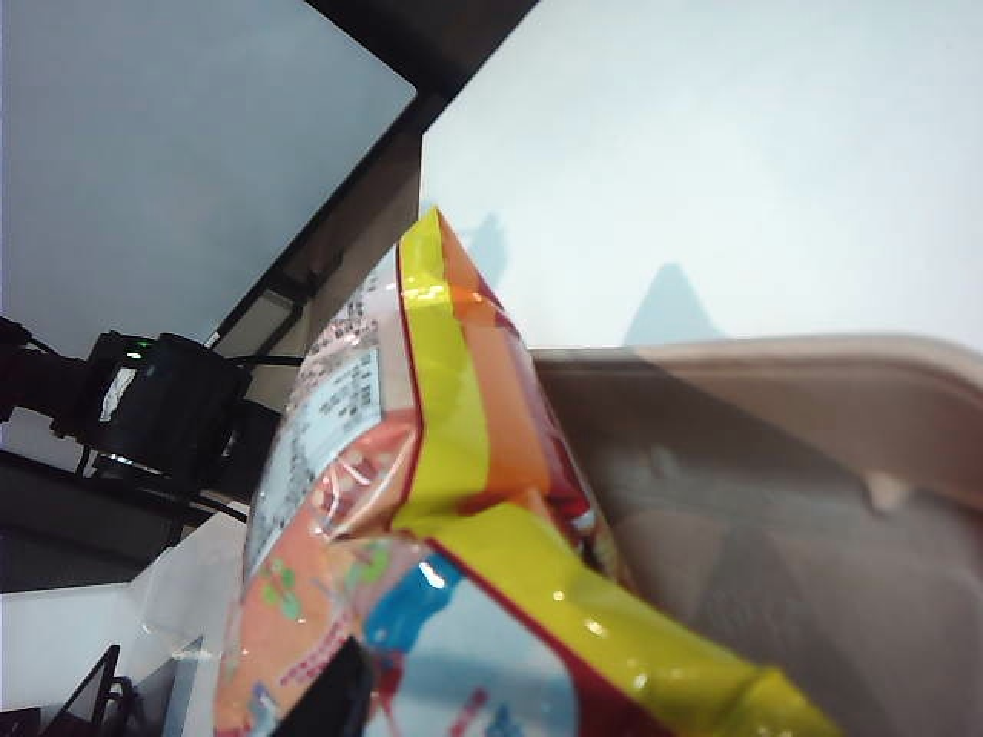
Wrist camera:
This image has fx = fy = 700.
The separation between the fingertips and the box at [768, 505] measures 0.13 m.
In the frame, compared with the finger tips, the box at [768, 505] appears higher.
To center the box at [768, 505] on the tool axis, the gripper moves 0.08 m right and 0.06 m down.
